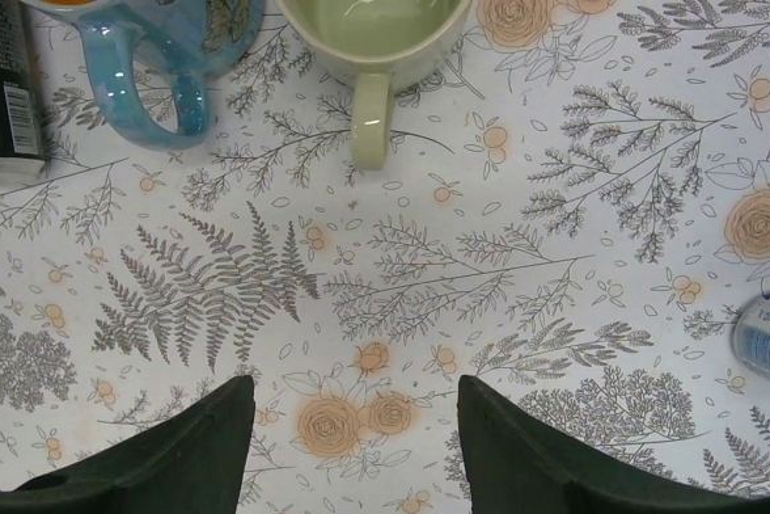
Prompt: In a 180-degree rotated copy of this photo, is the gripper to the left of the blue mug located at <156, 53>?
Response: Yes.

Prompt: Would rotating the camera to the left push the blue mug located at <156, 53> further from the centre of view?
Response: No.

